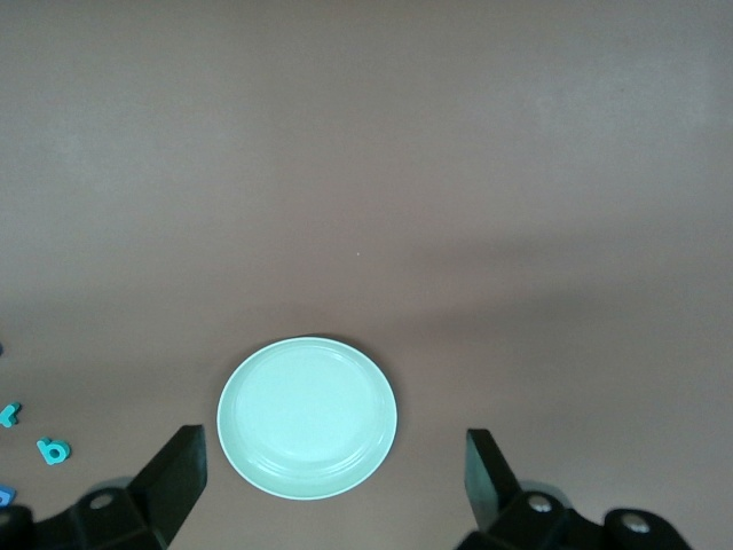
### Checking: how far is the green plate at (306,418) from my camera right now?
512 mm

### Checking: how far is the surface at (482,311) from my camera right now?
505 mm

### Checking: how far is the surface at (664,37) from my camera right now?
459 mm

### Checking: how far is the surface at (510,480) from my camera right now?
115 mm

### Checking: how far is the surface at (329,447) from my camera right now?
521 mm

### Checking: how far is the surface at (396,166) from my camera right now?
466 mm

